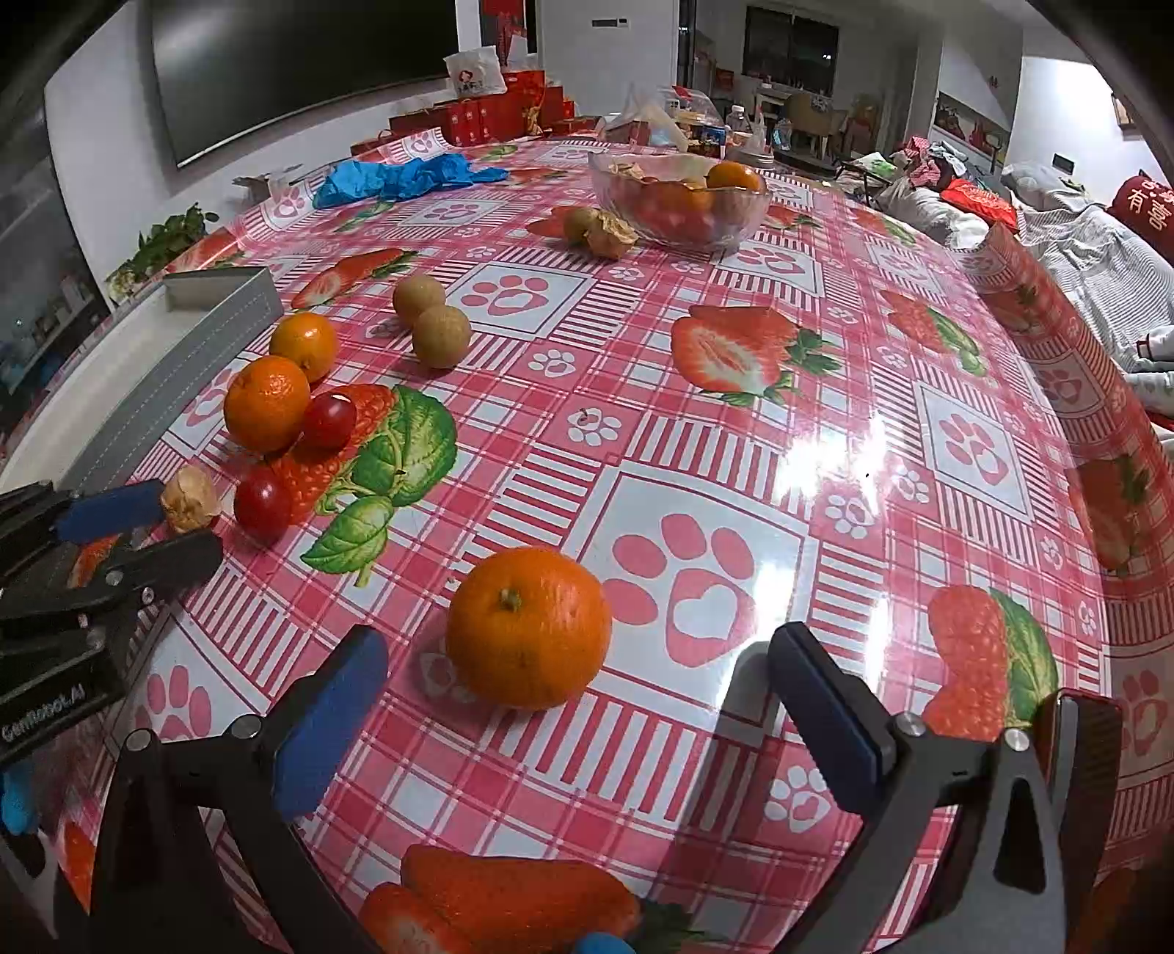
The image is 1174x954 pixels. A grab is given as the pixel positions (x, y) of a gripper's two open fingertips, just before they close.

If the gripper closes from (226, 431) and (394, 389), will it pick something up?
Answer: Yes

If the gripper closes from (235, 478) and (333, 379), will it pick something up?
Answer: Yes

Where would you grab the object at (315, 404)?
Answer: [[219, 467], [359, 382]]

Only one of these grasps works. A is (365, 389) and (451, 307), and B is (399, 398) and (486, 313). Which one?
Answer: B

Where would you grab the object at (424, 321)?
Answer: [[393, 366], [497, 336]]

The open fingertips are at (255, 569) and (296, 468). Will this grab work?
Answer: Yes

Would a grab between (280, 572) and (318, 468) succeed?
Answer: No

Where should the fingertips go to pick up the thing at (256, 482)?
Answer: [[233, 561], [314, 475]]

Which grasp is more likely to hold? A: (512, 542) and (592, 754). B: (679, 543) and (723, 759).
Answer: A

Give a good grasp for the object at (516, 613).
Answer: [[420, 678], [633, 606]]

